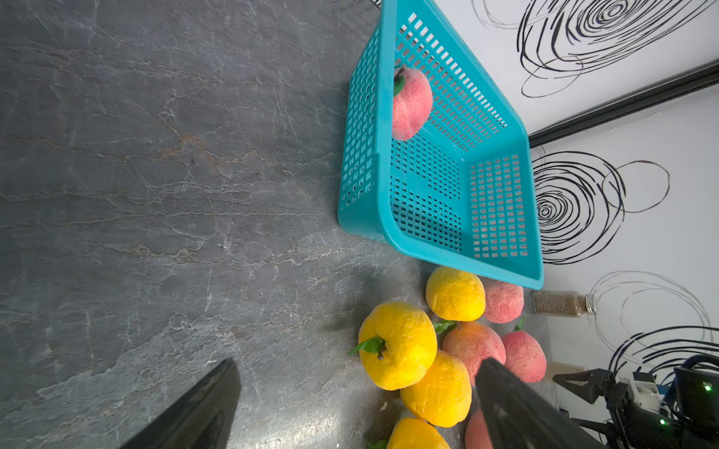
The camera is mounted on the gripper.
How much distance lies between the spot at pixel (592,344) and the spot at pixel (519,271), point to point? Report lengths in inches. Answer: 19.7
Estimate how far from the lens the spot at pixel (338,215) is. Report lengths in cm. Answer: 27.2
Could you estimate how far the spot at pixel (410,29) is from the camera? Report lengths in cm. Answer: 28.3
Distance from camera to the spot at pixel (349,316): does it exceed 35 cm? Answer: No.
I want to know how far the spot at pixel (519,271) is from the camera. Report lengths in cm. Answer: 38.8
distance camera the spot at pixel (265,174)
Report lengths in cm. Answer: 23.2
